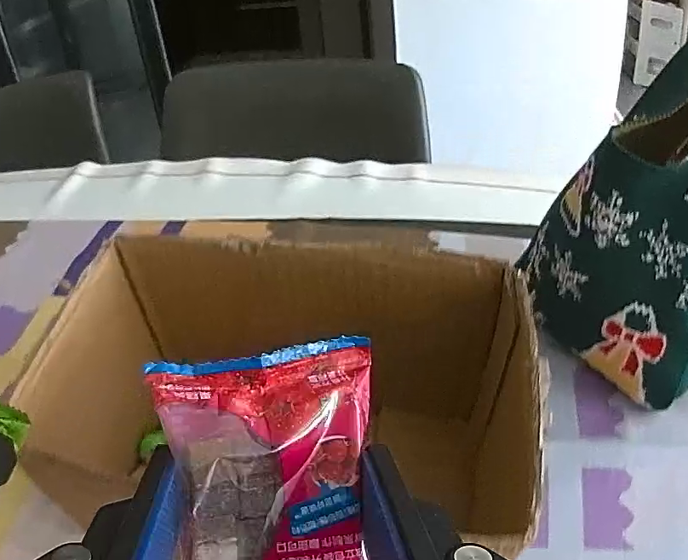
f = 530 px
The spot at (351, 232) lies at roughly 54 cm from the camera.
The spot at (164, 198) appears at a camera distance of 61 cm.
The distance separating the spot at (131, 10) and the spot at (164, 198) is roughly 111 cm.
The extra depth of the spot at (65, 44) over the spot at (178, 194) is 87 cm.
